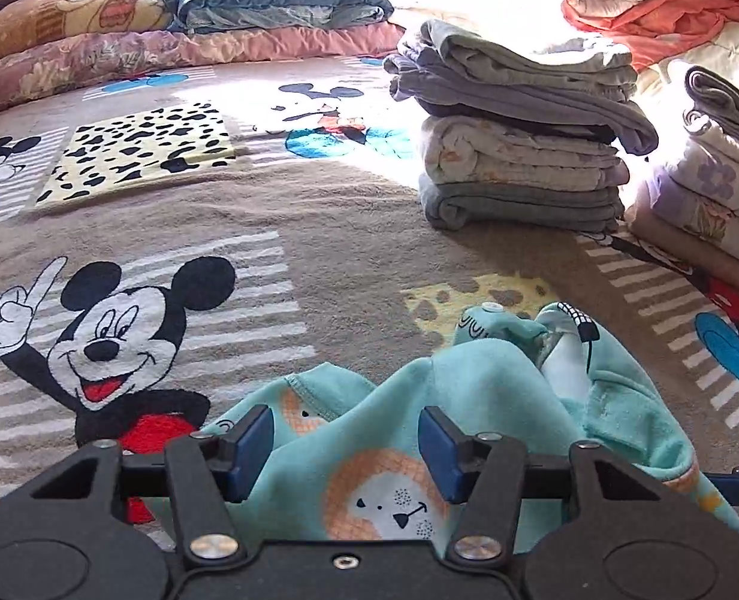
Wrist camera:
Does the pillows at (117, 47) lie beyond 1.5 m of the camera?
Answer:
no
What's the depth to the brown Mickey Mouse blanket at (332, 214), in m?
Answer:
about 0.432 m
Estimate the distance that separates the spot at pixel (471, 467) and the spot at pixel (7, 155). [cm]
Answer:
about 84.2 cm
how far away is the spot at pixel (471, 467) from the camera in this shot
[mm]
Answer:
about 96 mm
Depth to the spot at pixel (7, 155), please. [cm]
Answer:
about 55.3 cm
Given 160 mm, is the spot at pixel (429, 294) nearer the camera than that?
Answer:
no
